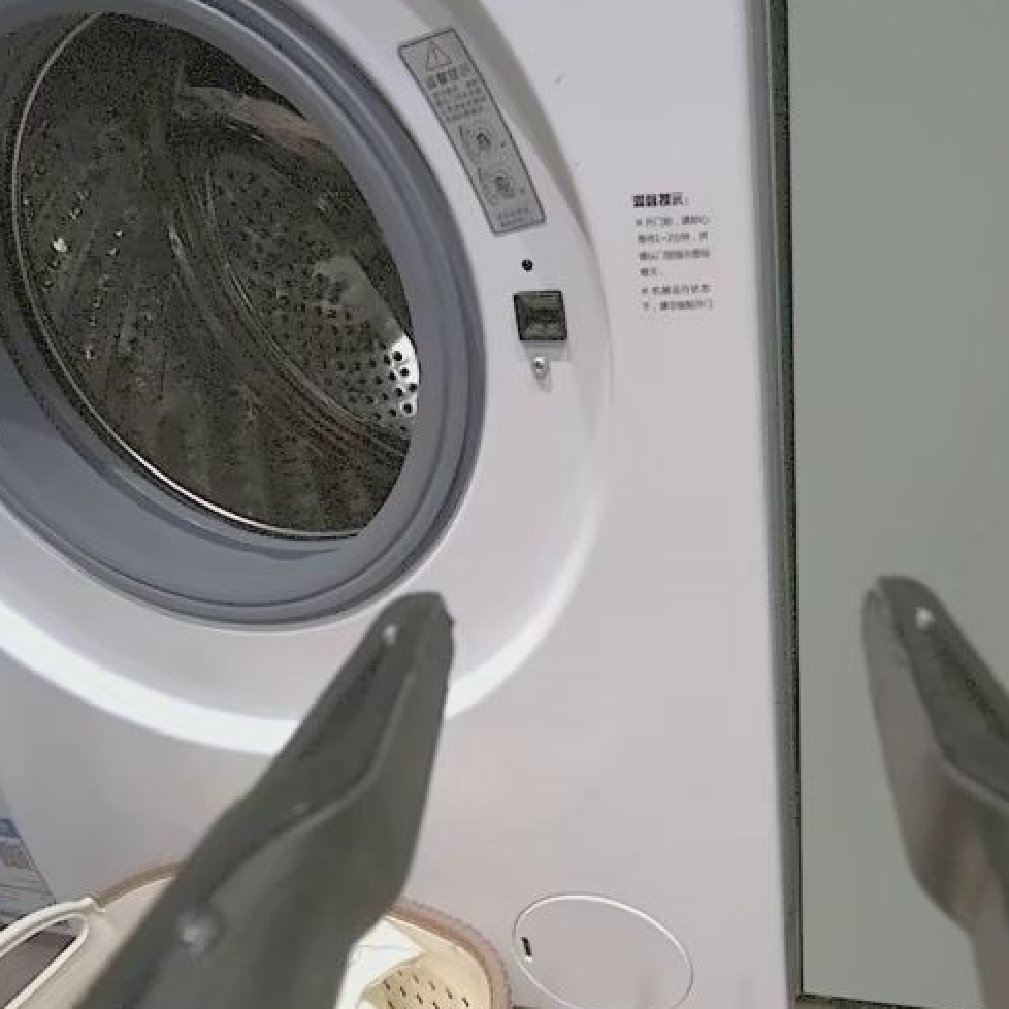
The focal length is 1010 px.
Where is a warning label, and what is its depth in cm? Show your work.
Location: (461, 100)
Endpoints: (426, 35), (525, 226)
Size in the image = sqrt((525 - 426)^2 + (226 - 35)^2) = 215 px
Real size: about 8.3 cm
Distance from the camera = focal length * real size / size in the image = 1010 * 8.3 / 215 = 39.0 cm
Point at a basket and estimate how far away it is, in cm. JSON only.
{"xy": [442, 997], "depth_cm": 54.0}
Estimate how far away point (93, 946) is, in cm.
60.1
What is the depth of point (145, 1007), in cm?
6.1
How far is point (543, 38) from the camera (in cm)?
37.3
